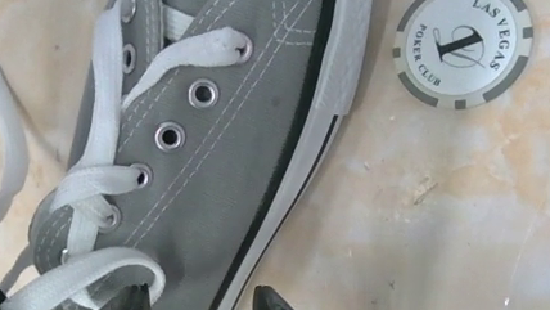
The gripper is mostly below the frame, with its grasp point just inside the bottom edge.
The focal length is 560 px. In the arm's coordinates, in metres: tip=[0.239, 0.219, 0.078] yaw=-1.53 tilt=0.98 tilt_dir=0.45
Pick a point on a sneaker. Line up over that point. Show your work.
Sneaker: at (233, 25)
Where the gripper would land: (290, 277)
Gap right in the picture ≈ 0.001 m
Gap up in the picture ≈ 0.078 m
Picture right, in the arm's axes = (cos(yaw), sin(yaw)) = (cos(-1.53), sin(-1.53)) = (0.041, -0.999)
Picture up, in the arm's axes = (-sin(yaw), cos(yaw)) = (0.999, 0.041)
Move = gap right × picture right + gap up × picture up = 0.001 × (0.041, -0.999) + 0.078 × (0.999, 0.041) = (0.078, 0.002) m
Goal = tip + move = (0.239, 0.219) + (0.078, 0.002) = (0.317, 0.221) m
Distance to move = √(0.078² + 0.002²) = 0.078 m
Lined up before moving (within 0.02 m)? 0.078 ≥ 0.02, so no
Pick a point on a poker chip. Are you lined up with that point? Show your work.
Poker chip: at (463, 44)
Where the gripper would land: (290, 277)
Gap right in the picture ≈ 0.059 m
Gap up in the picture ≈ 0.077 m
Picture right, in the arm's axes = (cos(yaw), sin(yaw)) = (cos(-1.53), sin(-1.53)) = (0.041, -0.999)
Picture up, in the arm's axes = (-sin(yaw), cos(yaw)) = (0.999, 0.041)
Move = gap right × picture right + gap up × picture up = 0.059 × (0.041, -0.999) + 0.077 × (0.999, 0.041) = (0.079, -0.056) m
Goal = tip + move = (0.239, 0.219) + (0.079, -0.056) = (0.318, 0.163) m
Distance to move = √(0.079² + (-0.056)²) = 0.097 m
Lined up (within 0.02 m)? 0.097 ≥ 0.02, so no
